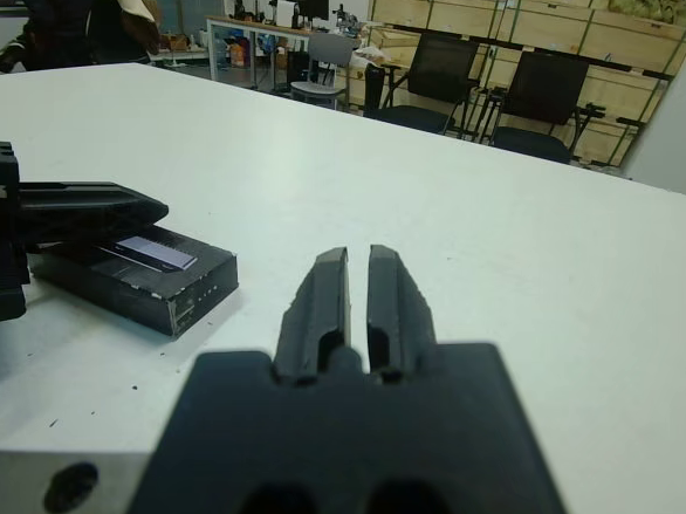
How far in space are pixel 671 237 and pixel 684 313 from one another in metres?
0.140

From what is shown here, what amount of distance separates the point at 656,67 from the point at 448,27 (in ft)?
4.535

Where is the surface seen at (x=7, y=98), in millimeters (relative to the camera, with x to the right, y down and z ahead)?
(-457, -215, 480)

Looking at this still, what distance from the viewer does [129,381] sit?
15.3cm

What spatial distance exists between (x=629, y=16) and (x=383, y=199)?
112.96 inches

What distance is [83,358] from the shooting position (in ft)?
0.525

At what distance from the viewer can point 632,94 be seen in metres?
2.198

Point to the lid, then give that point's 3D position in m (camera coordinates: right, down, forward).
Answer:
(145, 252), at (-0.106, -0.002, 0.191)

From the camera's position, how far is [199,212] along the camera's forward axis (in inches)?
11.00

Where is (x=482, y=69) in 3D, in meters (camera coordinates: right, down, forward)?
(1.040, -1.391, 2.586)

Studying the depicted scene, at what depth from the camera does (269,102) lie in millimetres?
588

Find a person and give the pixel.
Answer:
[50,4]

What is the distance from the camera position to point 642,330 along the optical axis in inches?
8.32

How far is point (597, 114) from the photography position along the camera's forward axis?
2217mm

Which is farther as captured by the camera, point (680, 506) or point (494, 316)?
point (494, 316)

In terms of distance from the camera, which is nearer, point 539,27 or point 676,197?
point 676,197

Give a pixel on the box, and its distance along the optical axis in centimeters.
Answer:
(134, 279), 17.1 centimeters

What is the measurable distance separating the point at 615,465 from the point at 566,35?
299.0 centimetres

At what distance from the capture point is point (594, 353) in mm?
192
